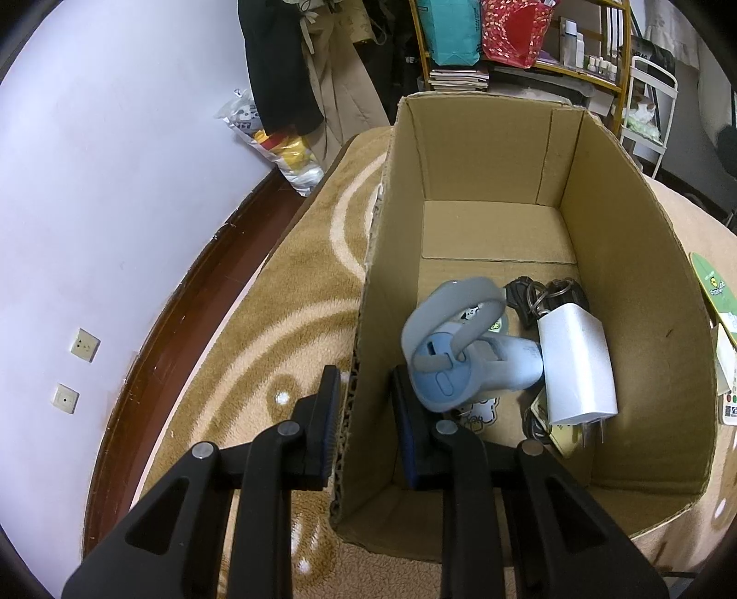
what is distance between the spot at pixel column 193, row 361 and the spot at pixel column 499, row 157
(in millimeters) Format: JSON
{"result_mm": 968}
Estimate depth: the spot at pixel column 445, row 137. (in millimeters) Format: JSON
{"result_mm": 186}
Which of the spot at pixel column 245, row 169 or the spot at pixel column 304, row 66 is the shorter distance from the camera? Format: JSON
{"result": "spot at pixel column 304, row 66"}
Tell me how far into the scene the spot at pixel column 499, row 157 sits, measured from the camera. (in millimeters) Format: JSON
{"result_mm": 190}
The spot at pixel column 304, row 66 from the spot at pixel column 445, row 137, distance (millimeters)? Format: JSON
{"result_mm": 743}
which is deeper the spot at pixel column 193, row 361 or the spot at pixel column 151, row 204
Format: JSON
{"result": "spot at pixel column 193, row 361"}
